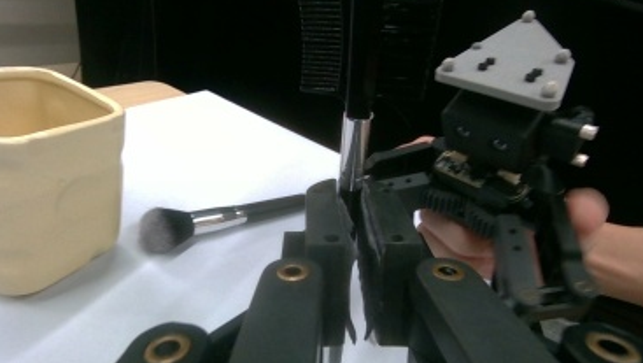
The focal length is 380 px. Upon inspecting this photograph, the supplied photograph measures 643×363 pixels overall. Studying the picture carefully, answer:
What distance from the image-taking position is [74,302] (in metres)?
0.227

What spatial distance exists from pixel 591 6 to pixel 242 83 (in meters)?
0.878

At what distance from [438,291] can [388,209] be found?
28 mm

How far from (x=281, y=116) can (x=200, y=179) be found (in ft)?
2.526

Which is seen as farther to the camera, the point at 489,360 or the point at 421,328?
the point at 421,328

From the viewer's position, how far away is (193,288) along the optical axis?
0.264 m

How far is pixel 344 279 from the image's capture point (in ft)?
0.257

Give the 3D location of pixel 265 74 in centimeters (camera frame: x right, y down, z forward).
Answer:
(-16.4, -31.0, 110.4)

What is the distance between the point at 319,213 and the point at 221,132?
41.8 centimetres

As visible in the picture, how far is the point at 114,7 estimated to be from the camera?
1182 mm

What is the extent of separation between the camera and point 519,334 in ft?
0.184

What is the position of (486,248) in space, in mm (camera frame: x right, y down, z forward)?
(93, 38, 216)

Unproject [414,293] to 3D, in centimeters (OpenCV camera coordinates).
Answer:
(1.8, 2.1, 7.2)

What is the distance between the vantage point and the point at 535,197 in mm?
195

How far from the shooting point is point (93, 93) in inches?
9.12

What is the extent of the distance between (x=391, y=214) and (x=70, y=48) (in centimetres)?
182.6

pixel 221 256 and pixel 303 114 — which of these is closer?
pixel 221 256

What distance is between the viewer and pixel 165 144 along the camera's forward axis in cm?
41.6

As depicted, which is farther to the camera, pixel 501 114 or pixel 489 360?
pixel 501 114

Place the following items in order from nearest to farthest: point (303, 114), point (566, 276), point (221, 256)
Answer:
point (566, 276)
point (221, 256)
point (303, 114)

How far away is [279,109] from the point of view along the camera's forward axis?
3.676 ft

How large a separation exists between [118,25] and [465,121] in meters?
1.354

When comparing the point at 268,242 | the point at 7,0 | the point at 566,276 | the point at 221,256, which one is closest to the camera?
the point at 566,276
